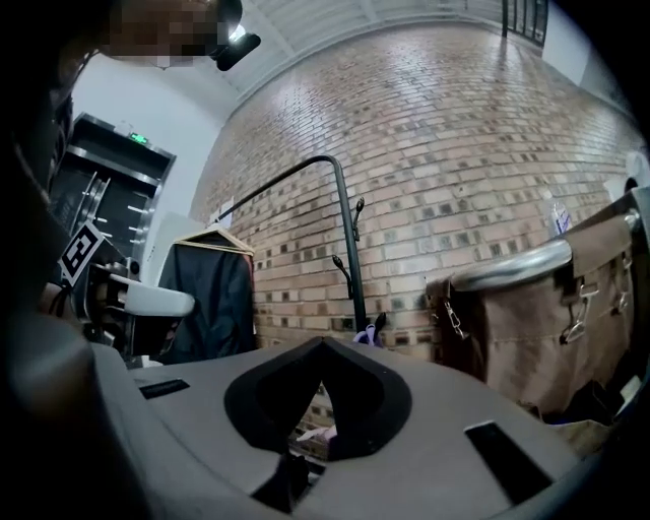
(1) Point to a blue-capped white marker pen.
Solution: I can't answer that: there isn't a blue-capped white marker pen in the photo.
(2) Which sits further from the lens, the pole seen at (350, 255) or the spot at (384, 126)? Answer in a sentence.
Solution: That would be the spot at (384, 126).
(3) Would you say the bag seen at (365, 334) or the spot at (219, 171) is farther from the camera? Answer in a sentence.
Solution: The spot at (219, 171) lies farther out.
